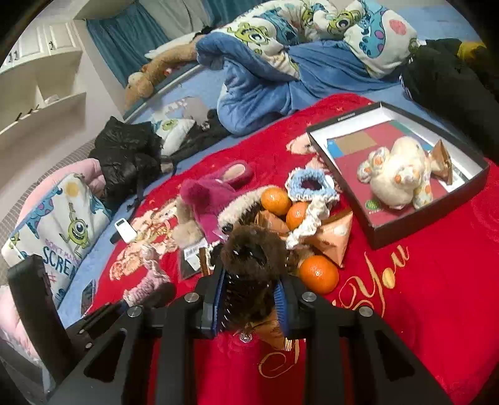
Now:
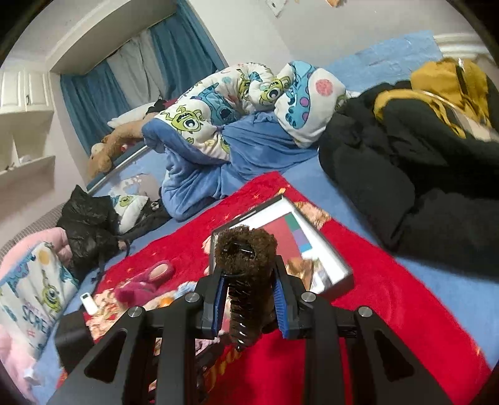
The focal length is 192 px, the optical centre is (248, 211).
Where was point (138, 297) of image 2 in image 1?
[215, 196]
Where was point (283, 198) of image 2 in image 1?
[382, 106]
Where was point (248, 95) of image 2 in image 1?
[312, 23]
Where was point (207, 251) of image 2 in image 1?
[298, 152]
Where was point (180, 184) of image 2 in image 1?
[242, 98]
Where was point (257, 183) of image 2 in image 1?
[336, 98]
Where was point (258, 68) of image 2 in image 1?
[321, 1]
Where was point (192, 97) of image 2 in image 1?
[254, 16]
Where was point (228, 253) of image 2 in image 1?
moved
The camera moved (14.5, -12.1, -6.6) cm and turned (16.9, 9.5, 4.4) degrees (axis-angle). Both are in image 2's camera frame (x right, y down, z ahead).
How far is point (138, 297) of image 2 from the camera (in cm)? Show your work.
Same point in image 1: (215, 196)
Lens distortion: too large to triangulate
Estimated depth ≈ 33.6 cm
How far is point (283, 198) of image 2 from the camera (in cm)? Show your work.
Same point in image 1: (382, 106)
Lens distortion: too large to triangulate
Estimated depth ≈ 48.8 cm
